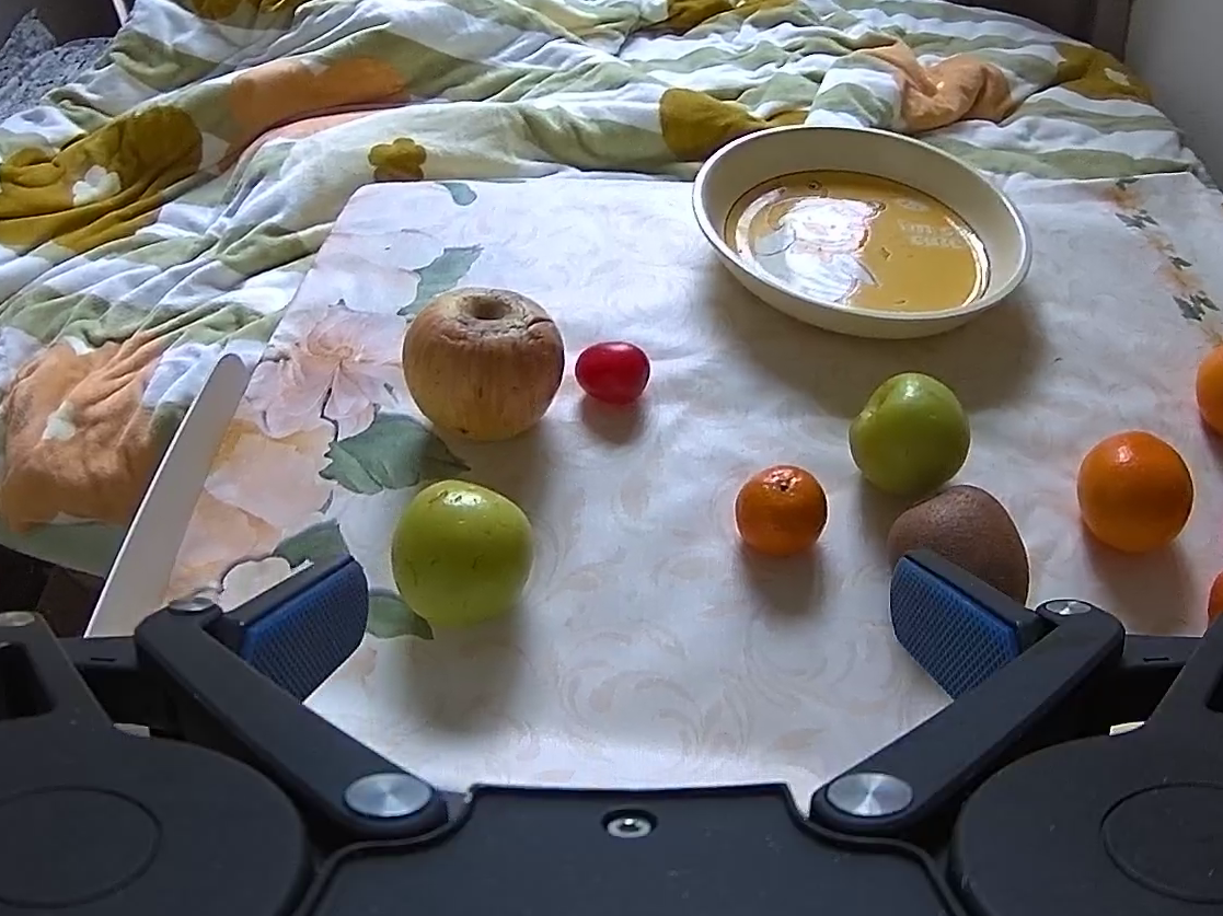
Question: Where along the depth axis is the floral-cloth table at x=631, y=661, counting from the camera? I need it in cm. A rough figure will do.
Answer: About 29 cm.

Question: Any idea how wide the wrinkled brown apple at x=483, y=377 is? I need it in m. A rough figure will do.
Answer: About 0.07 m.

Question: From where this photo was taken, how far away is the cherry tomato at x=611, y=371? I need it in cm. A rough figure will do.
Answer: About 37 cm.

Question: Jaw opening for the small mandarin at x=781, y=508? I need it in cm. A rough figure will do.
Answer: About 4 cm.

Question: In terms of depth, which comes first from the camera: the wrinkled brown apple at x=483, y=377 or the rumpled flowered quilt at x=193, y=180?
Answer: The wrinkled brown apple.

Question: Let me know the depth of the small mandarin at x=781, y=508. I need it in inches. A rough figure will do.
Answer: About 12 in.

